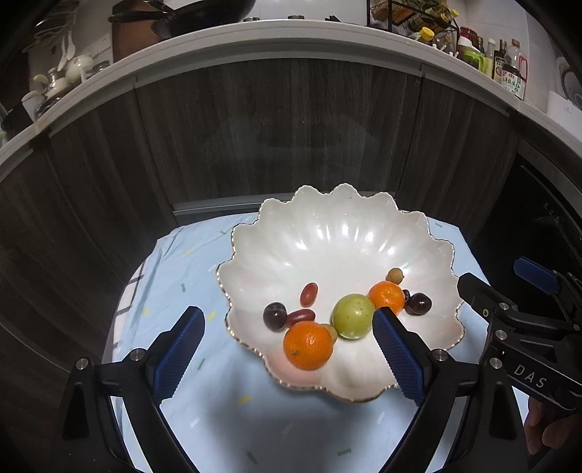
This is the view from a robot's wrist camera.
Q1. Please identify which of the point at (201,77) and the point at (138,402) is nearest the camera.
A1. point at (138,402)

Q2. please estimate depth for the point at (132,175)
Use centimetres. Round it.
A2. 43

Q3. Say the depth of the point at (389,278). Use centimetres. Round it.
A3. 27

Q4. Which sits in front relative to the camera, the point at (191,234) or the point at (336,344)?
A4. point at (336,344)

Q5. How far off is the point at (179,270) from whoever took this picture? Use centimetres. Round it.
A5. 30

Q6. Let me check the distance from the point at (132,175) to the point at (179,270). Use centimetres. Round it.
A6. 33

